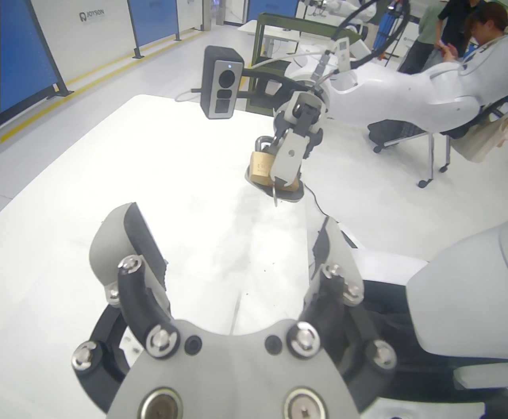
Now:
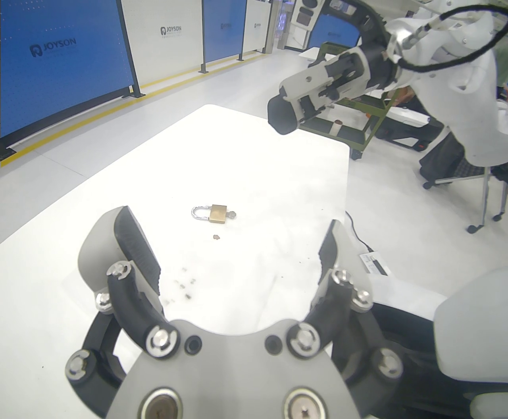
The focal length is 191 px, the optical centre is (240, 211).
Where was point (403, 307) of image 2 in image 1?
[374, 276]
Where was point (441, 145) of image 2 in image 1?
hidden
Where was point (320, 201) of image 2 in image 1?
hidden
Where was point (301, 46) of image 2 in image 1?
[240, 20]
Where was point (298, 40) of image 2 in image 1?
[236, 14]
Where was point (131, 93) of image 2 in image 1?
[56, 92]
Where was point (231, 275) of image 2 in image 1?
[188, 306]
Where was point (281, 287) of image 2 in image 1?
[248, 305]
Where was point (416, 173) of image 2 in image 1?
[365, 139]
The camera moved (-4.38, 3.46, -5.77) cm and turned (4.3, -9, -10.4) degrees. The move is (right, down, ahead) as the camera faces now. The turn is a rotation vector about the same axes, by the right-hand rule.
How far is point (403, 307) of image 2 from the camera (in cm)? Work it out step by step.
In image 1: (374, 276)
Lens distortion: too large to triangulate
Depth ~ 56.3 cm
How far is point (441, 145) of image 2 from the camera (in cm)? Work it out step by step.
In image 1: hidden, so can't triangulate
Depth ~ 150.9 cm
